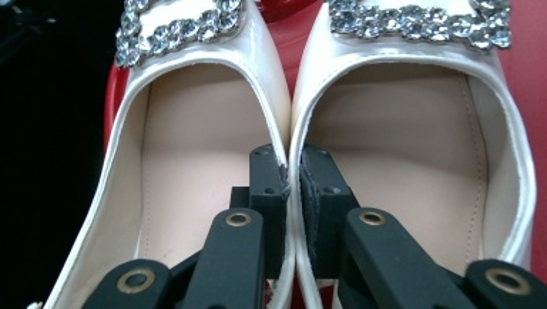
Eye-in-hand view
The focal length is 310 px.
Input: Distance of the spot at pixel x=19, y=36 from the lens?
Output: 62 cm
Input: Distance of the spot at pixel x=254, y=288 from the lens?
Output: 5 cm
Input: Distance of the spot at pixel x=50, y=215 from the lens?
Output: 83 cm
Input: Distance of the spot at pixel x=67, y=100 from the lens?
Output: 74 cm
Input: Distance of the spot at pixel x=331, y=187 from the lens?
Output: 8 cm
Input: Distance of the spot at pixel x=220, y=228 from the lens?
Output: 7 cm
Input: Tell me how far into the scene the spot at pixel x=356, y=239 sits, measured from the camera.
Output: 7 cm
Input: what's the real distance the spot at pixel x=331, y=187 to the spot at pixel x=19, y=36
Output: 80 cm
